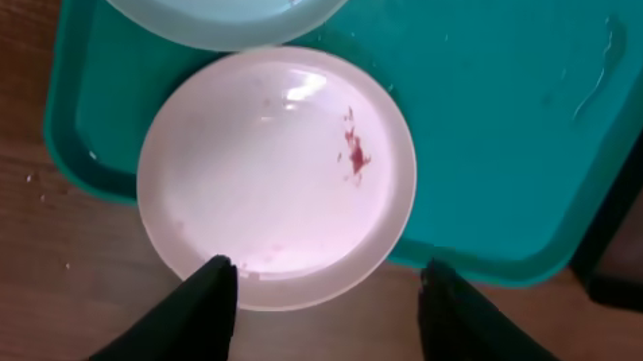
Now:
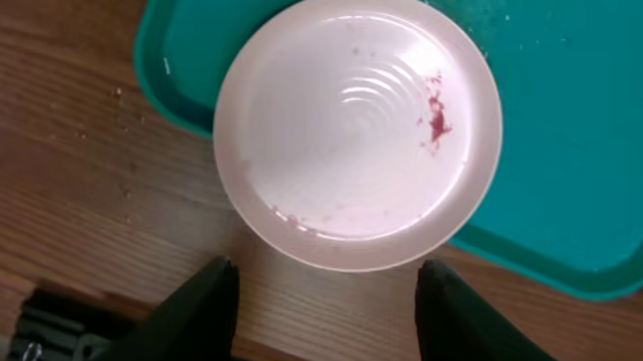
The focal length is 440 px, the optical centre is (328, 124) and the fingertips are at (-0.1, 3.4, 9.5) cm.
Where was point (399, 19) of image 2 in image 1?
[304, 68]
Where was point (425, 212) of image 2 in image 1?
[360, 237]
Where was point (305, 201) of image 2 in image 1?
[243, 248]
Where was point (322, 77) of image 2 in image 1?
[239, 131]
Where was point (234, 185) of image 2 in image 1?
[166, 245]
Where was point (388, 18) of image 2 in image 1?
[293, 68]
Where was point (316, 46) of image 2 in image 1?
[227, 104]
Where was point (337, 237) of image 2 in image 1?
[280, 276]
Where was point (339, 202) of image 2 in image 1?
[277, 244]
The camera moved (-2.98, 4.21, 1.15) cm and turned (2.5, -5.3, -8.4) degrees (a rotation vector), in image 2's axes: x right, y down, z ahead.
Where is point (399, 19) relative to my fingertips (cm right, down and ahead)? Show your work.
Same point in image 1: (304, 68)
Lens distortion: small
With the camera's turn undone = (304, 68) rotated by (-2.5, 5.3, 8.4) degrees = (352, 87)
Parallax in y = 87 - 19 = 68 px
Pixels from centre = 87 - 124 = -37 px
Depth = (focal length * move down - pixels from centre * move ahead) / parallax = (440 * 4.21 - (-37) * 1.15) / 68 = (1852.4 - (-42.55)) / 68 = 1894.95 / 68 = 27.9 cm
Right of the camera = (x - centre x) * depth / focal length = (399 - 328) * 27.9 / 440 = 4.5 cm
Down from the camera = (y - centre y) * depth / focal length = (19 - 124) * 27.9 / 440 = -6.7 cm
From the fingertips = (right, down, depth) - fingertips = (4.5, -6.7, 27.9) - (-0.1, 3.4, 9.5) = (4.6, -10.1, 18.4) cm
Between the fingers? no
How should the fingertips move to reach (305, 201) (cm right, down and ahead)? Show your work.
Same point in image 1: (243, 248)
Lens distortion: small
With the camera's turn undone = (243, 248) rotated by (-2.5, 5.3, 8.4) degrees = (265, 256)
Parallax in y = 256 - 201 = 55 px
Pixels from centre = 256 - 124 = 132 px
Depth = (focal length * move down - pixels from centre * move ahead) / parallax = (440 * 4.21 - 132 * 1.15) / 55 = (1852.4 - 151.8) / 55 = 1700.6 / 55 = 30.9 cm
Right of the camera = (x - centre x) * depth / focal length = (305 - 328) * 30.9 / 440 = -1.6 cm
Down from the camera = (y - centre y) * depth / focal length = (201 - 124) * 30.9 / 440 = 5.4 cm
From the fingertips = (right, down, depth) - fingertips = (-1.6, 5.4, 30.9) - (-0.1, 3.4, 9.5) = (-1.5, 2.0, 21.4) cm
Between the fingers? no
